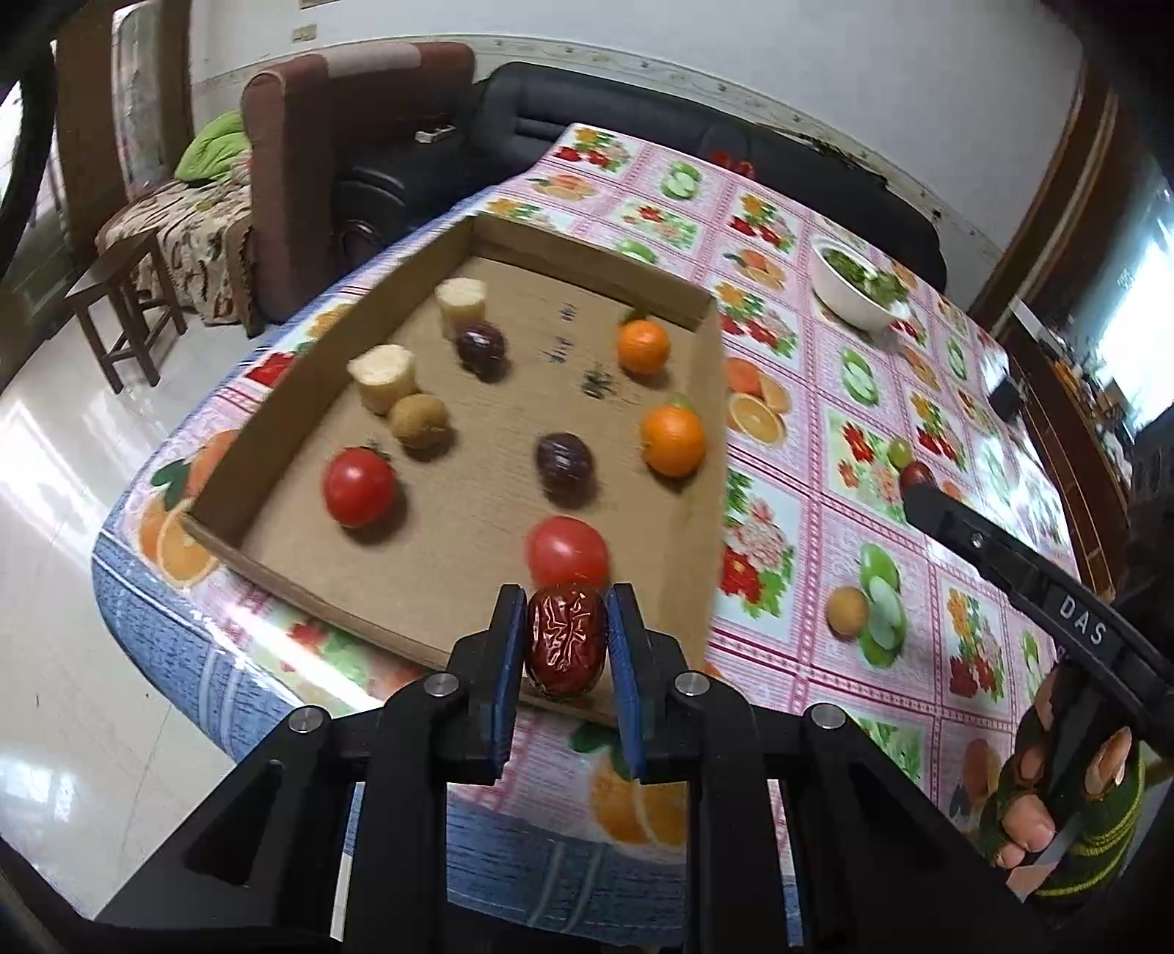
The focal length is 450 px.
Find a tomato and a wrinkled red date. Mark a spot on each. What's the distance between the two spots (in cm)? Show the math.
Tomato: pixel (564, 548), depth ≈ 17.0 cm
Wrinkled red date: pixel (569, 617), depth ≈ 11.2 cm
Offset in the image plane ≈ 0.9 cm
Depth offset = 17.0 − 11.2 = 5.8 cm
Straight-line distance = √(offset in the image plane² + depth offset²) = √(0.9² + 5.8²) = 5.9 cm
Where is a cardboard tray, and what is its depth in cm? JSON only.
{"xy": [417, 584], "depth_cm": 17.7}
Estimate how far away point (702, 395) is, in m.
0.266
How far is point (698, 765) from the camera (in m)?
0.061
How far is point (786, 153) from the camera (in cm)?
109.3
